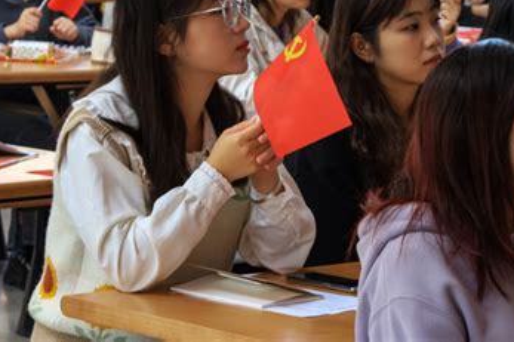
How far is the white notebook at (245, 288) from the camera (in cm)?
254.1
